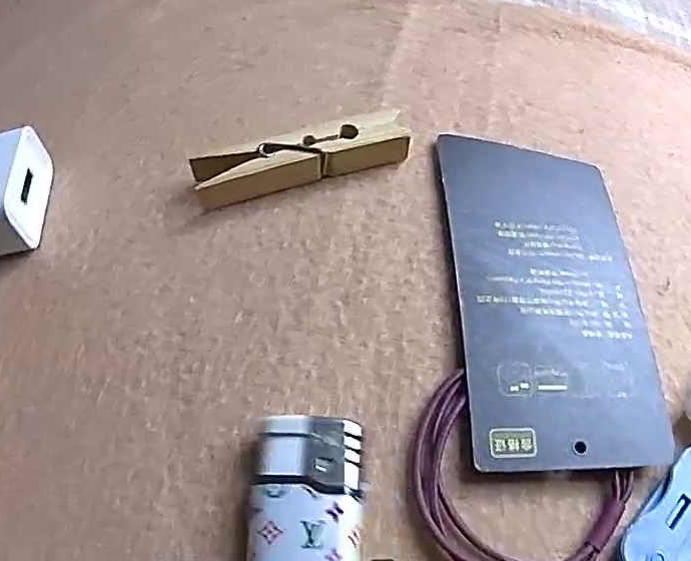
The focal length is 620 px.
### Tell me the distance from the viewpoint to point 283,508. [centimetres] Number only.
11.3

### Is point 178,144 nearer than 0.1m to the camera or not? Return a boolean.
False

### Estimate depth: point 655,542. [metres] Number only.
0.115

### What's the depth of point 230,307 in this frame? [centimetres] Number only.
15.1

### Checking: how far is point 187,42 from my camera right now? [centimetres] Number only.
21.0

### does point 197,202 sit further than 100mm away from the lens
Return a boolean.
True

